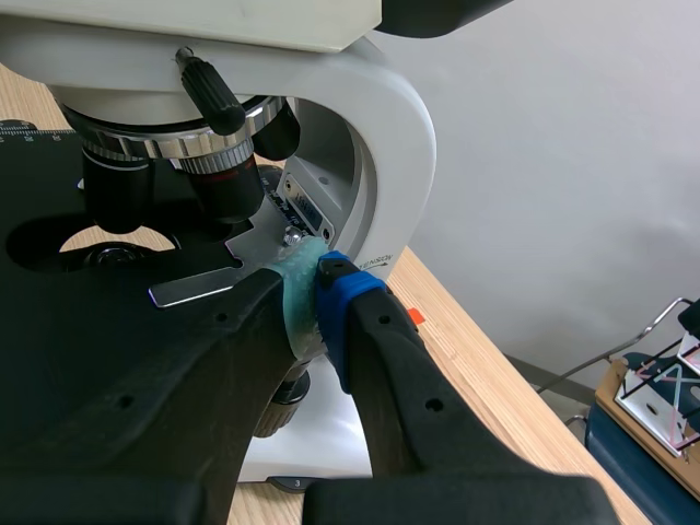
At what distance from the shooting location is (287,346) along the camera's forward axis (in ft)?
0.390

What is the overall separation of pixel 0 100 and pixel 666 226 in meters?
1.372

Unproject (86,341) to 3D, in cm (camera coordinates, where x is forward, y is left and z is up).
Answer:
(12.8, 8.2, -2.5)

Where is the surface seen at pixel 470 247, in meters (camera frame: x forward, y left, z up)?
(1.204, -0.319, 0.035)

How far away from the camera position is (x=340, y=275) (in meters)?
0.112

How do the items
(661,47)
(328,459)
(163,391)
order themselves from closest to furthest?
(163,391), (328,459), (661,47)

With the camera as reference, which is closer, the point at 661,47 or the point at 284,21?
the point at 284,21

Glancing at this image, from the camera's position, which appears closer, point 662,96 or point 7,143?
point 7,143

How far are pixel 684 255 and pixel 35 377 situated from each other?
144.6 centimetres

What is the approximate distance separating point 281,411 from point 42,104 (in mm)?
498

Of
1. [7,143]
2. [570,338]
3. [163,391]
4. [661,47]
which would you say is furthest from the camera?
[570,338]

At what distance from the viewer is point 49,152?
17.6 cm

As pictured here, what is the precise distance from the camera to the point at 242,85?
4.58 inches

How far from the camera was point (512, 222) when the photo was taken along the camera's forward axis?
3.736 feet

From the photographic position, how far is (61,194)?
0.163 meters

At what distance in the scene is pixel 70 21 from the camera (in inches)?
3.40

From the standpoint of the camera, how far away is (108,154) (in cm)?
12.7

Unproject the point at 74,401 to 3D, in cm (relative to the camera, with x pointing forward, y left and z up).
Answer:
(11.6, 7.8, -3.9)

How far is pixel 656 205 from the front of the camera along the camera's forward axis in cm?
107.4

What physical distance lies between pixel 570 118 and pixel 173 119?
1.028m

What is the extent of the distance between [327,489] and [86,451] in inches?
1.35

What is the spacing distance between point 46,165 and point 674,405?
4.079 ft
